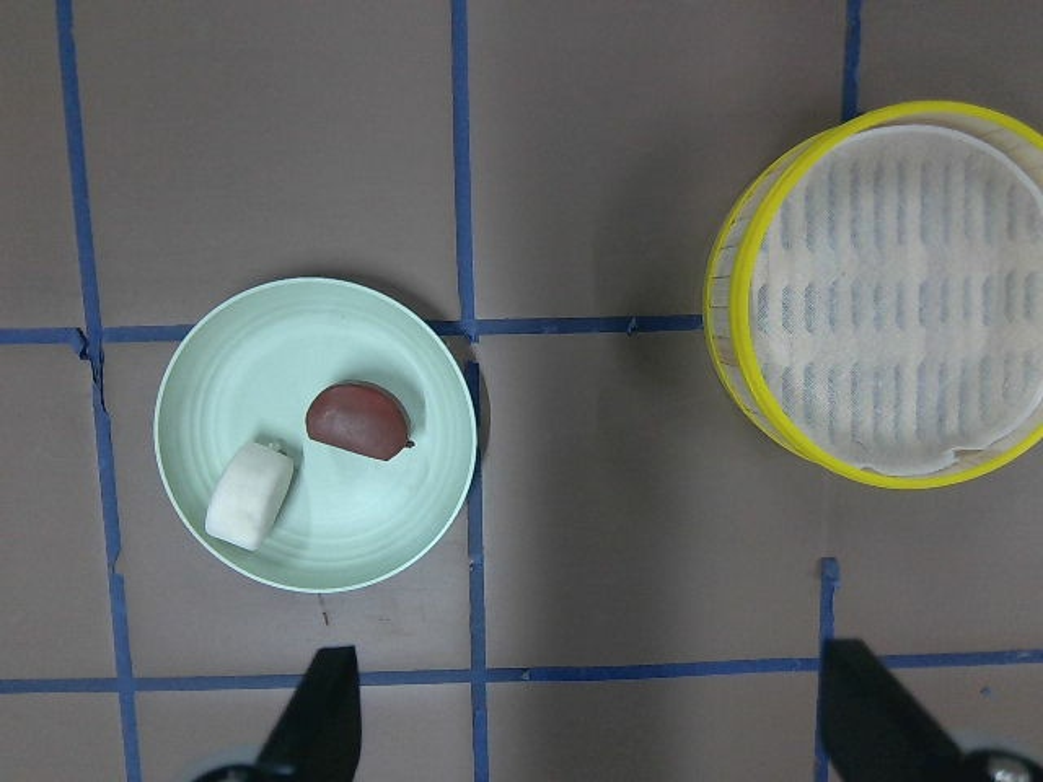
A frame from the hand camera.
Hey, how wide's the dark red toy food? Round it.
roughly 6 centimeters
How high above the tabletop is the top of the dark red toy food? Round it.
It reaches 4 centimeters.
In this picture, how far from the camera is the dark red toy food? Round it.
Depth: 46 centimeters.
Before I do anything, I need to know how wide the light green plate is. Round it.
Best guess: 20 centimeters.
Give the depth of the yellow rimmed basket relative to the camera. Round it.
The camera is 44 centimeters from the yellow rimmed basket.
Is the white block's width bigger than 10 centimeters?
no
